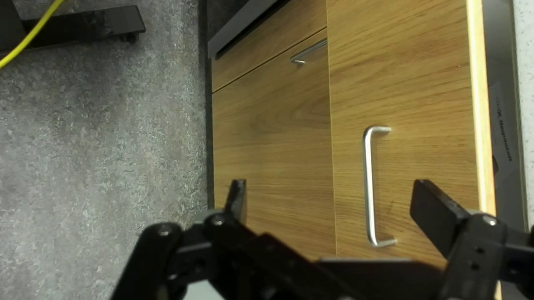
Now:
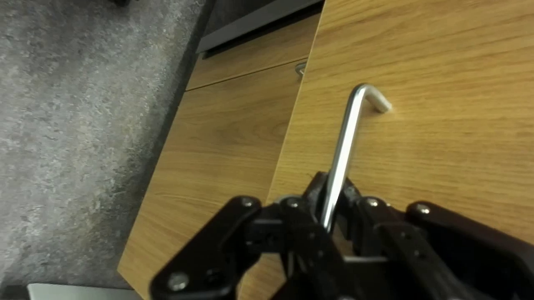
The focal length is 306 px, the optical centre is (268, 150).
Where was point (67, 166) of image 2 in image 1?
[150, 187]
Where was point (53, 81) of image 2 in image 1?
[112, 127]
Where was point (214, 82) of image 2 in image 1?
[232, 80]
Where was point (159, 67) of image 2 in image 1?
[184, 79]
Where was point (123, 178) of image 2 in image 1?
[193, 180]
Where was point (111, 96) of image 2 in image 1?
[157, 120]
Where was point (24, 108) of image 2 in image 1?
[103, 156]
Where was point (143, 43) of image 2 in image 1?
[163, 65]
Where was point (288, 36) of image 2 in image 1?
[278, 24]
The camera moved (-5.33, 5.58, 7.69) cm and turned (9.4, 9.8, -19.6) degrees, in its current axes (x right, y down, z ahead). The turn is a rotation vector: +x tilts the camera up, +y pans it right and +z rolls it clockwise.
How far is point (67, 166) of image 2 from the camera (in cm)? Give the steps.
In image 1: (150, 187)
Lens distortion: small
Corrected for the turn = (150, 187) rotated by (-9.4, -9.8, 19.6) degrees = (66, 187)
Parallax in y = 187 - 166 = 21 px
Pixels from centre = 187 - 150 = 37 px
Depth = (focal length * move down - pixels from centre * move ahead) / parallax = (306 * 5.58 - 37 * 7.69) / 21 = (1707.48 - 284.53) / 21 = 1422.95 / 21 = 67.8 cm
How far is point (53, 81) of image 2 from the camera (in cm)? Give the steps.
In image 1: (112, 127)
Lens distortion: small
Corrected for the turn = (112, 127) rotated by (-9.4, -9.8, 19.6) degrees = (53, 111)
Parallax in y = 111 - 81 = 30 px
Pixels from centre = 111 - 150 = -39 px
Depth = (focal length * move down - pixels from centre * move ahead) / parallax = (306 * 5.58 - (-39) * 7.69) / 30 = (1707.48 - (-299.91)) / 30 = 2007.39 / 30 = 66.9 cm
